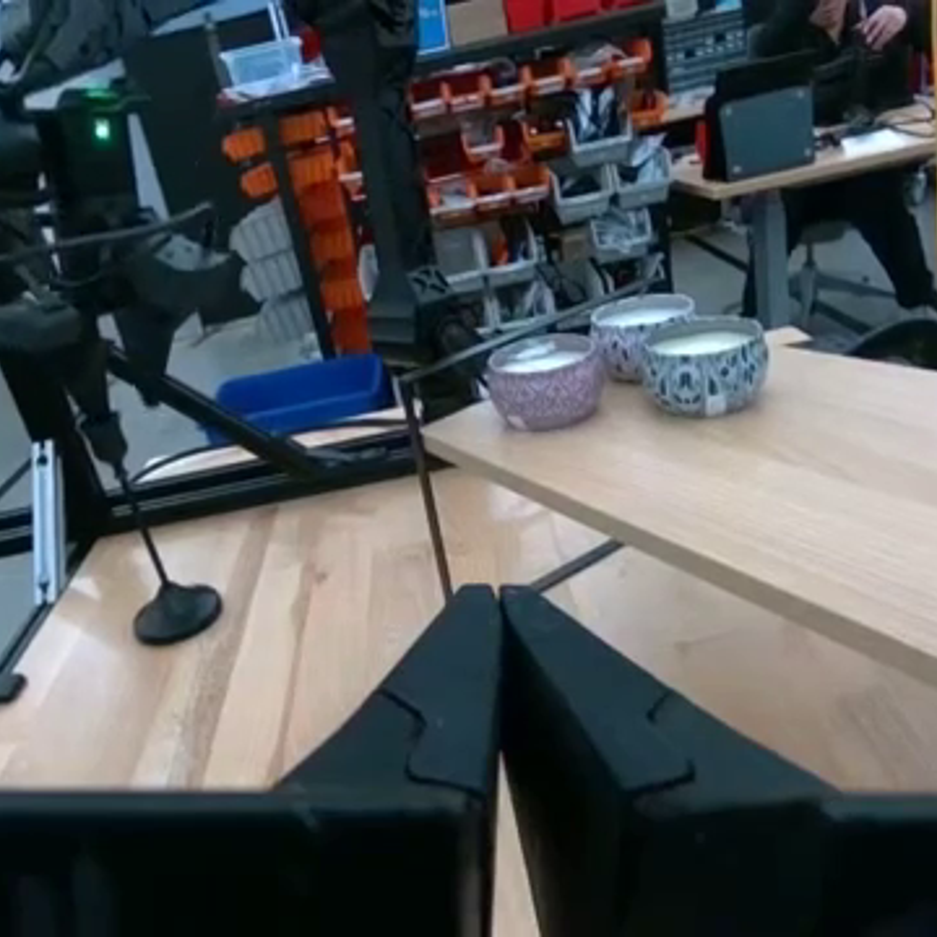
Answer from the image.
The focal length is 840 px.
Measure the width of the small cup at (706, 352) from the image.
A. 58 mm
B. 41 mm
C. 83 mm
A
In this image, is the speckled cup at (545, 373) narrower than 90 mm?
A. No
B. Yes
B
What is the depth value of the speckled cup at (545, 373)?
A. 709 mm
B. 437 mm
B
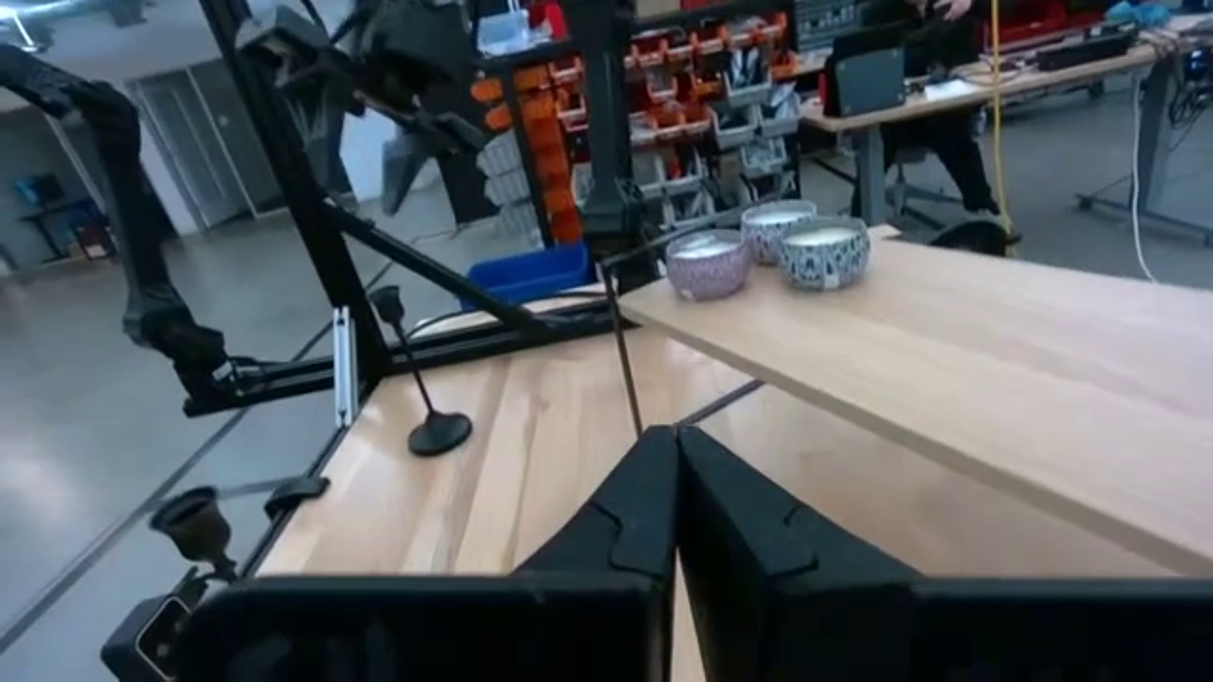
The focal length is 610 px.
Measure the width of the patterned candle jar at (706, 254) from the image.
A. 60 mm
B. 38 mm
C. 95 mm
A
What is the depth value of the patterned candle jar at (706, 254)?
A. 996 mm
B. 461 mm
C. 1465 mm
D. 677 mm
B
